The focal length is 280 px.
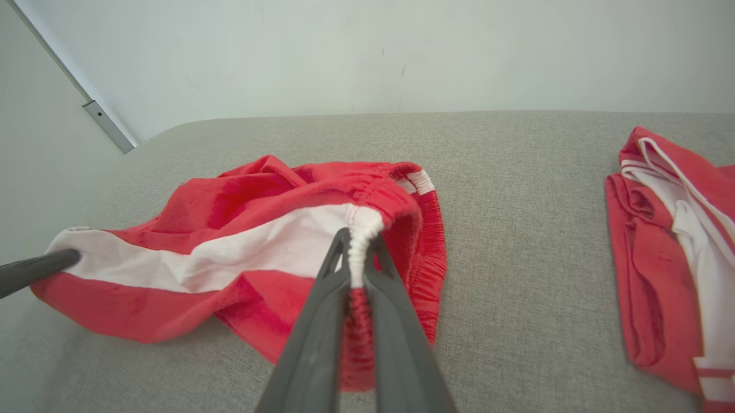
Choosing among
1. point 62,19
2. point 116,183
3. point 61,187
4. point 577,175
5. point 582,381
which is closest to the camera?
point 582,381

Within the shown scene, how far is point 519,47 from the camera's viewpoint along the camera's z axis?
0.40 meters

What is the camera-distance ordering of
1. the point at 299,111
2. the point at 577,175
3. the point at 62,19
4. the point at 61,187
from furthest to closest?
the point at 61,187
the point at 62,19
the point at 299,111
the point at 577,175

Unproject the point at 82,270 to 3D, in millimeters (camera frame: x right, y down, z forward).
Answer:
(-197, 46, 188)

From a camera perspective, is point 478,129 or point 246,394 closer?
point 246,394

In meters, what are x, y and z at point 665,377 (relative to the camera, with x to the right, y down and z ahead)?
(0.127, 0.074, 0.111)

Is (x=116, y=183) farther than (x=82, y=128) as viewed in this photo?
No

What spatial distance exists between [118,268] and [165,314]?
5.3 cm

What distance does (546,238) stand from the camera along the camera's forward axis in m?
0.17

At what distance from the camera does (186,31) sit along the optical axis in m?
0.61

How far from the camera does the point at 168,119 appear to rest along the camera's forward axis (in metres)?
0.85

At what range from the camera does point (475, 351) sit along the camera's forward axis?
0.457ft

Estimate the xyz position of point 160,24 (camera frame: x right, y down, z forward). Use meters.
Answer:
(-0.468, -0.411, 0.621)

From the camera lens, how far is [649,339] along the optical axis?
0.387 ft

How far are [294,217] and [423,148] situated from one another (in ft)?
0.61

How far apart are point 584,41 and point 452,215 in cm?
36.9

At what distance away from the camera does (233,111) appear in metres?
0.72

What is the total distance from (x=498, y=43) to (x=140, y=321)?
1.703ft

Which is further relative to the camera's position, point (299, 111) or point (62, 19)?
point (62, 19)

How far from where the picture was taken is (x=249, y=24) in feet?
1.78

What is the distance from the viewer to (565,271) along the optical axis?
156 millimetres

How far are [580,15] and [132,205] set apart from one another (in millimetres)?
606

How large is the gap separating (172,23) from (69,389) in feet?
2.35
